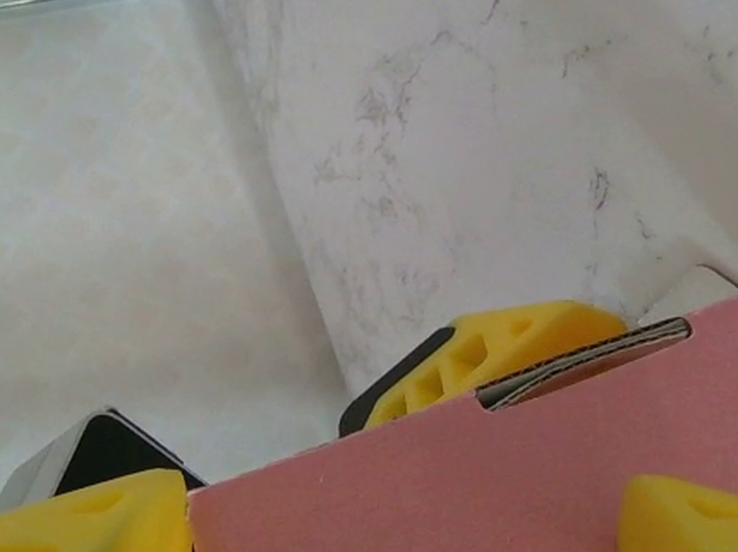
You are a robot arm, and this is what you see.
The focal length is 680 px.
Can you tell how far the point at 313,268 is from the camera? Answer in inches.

24.1

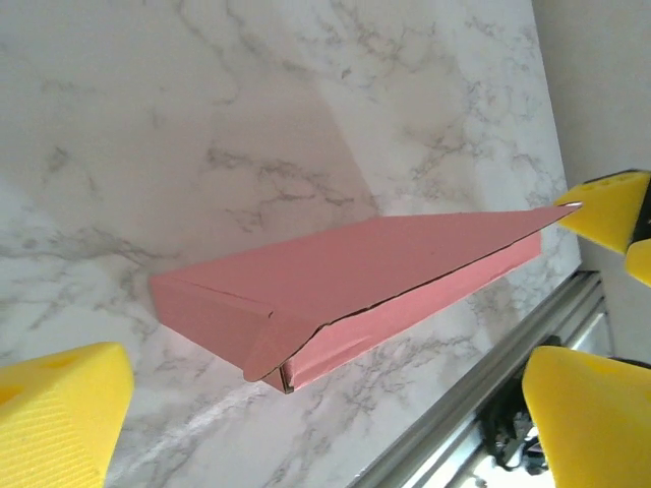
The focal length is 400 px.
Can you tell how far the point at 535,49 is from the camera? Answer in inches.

22.5

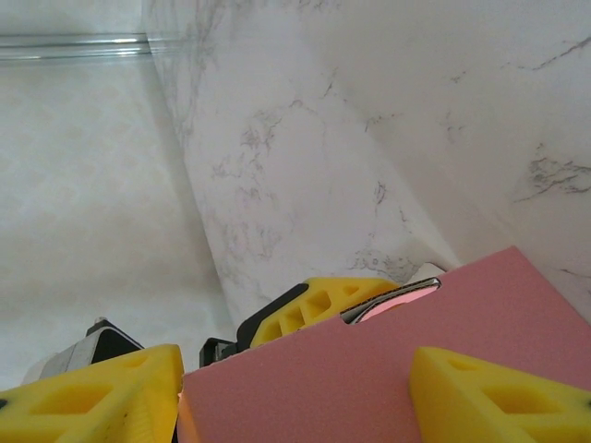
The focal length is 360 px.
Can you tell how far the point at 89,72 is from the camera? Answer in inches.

25.2

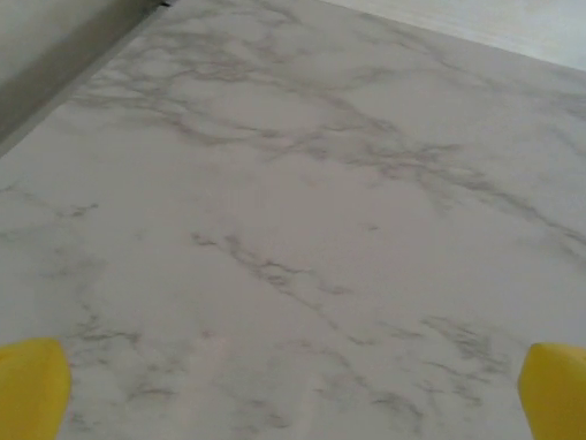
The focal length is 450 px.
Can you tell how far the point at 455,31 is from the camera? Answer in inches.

17.9

